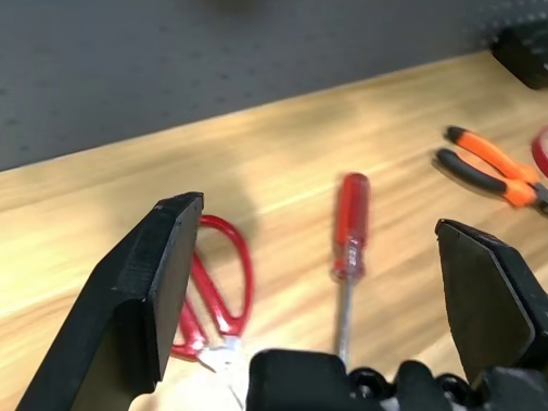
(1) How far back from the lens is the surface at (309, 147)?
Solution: 0.367 metres
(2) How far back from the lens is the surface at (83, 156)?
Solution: 0.335 metres
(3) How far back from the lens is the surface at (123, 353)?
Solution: 0.083 metres
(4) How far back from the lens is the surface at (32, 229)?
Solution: 0.297 metres
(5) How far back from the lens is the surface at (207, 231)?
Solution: 0.309 metres
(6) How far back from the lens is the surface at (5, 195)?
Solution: 0.307 metres
